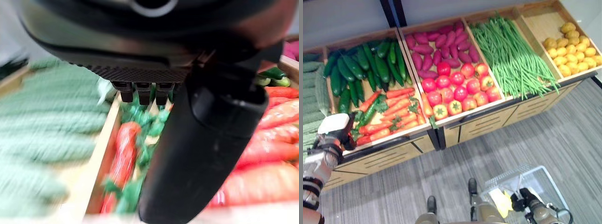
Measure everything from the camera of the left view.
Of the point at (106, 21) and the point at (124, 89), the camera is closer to the point at (106, 21).
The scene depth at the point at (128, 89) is 0.14m.
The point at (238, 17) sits 0.04m from the camera.
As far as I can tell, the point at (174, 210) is 0.08m from the camera.
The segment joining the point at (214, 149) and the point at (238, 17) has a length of 0.04m.
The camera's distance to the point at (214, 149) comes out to 0.05m.
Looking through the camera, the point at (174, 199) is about 0.08m away.
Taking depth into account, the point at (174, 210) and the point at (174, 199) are 0.01m apart.
